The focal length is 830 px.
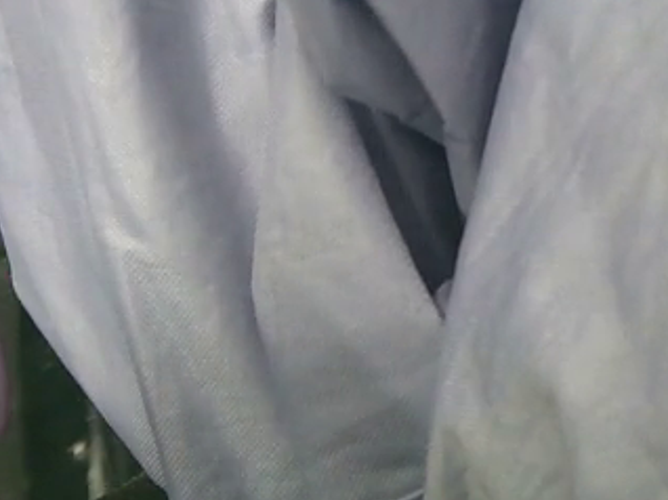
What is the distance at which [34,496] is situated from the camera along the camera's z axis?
56.8 cm

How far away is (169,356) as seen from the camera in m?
0.06

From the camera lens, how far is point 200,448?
0.197 feet

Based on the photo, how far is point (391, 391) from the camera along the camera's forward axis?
0.06 m

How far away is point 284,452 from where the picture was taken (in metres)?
0.06

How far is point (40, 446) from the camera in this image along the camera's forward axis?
578 millimetres

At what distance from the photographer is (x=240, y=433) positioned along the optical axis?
0.196ft

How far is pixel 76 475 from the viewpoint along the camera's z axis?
55.5 cm

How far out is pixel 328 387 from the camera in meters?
0.06
